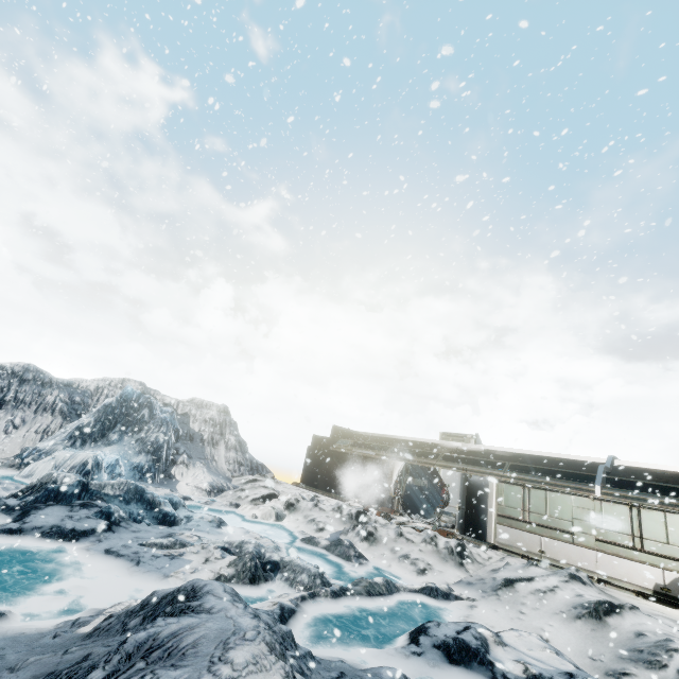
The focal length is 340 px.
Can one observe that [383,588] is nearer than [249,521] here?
Yes

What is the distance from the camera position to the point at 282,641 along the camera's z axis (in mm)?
4438

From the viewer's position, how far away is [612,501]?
12.6 meters

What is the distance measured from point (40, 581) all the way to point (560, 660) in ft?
36.9

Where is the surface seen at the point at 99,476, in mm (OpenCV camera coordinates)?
(-10943, 6257, 15461)

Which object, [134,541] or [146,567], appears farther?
[134,541]

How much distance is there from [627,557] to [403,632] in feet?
30.6

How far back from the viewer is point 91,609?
6004mm

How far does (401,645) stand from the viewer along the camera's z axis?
23.0ft

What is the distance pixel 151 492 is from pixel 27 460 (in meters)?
8.61

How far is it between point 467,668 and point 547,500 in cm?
971

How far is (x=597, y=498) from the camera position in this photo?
12.9m

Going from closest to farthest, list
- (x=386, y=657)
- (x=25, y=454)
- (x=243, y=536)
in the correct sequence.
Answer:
(x=386, y=657)
(x=243, y=536)
(x=25, y=454)

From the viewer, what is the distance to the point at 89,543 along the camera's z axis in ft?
29.0

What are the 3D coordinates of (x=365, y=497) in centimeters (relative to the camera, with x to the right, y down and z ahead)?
(157, 954, 2056)

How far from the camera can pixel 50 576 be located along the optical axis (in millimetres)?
7281

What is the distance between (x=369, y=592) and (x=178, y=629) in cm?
746

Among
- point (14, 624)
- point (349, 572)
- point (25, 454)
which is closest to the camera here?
point (14, 624)

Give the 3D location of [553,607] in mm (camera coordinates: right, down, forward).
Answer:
(6016, 7539, 9555)

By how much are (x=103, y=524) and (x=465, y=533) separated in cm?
1463

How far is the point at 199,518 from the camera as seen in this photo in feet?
42.2

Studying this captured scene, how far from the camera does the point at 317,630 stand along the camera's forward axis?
7.32 meters
